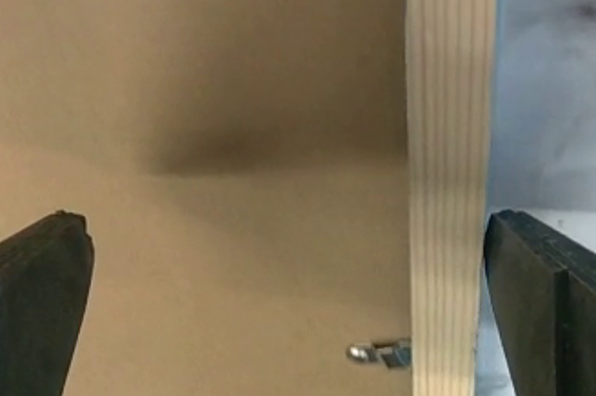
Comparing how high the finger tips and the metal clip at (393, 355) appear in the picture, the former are higher.
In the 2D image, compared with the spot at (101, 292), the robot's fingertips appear higher.
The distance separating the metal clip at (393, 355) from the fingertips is 6.3 centimetres.
